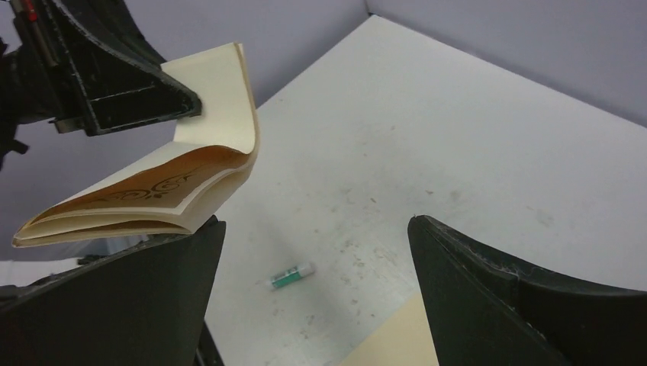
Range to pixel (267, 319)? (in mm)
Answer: 516 millimeters
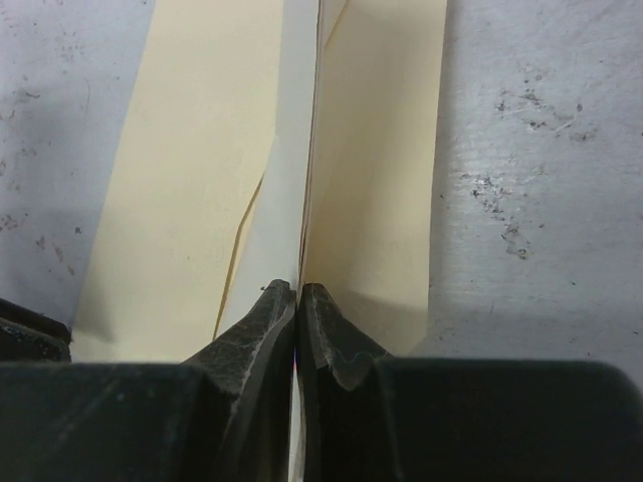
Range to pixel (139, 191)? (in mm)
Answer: 204 millimeters
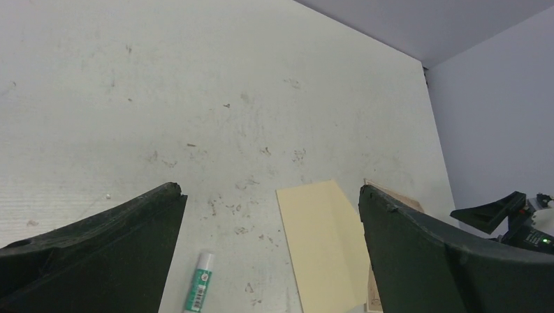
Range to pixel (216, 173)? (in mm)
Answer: 436 millimeters
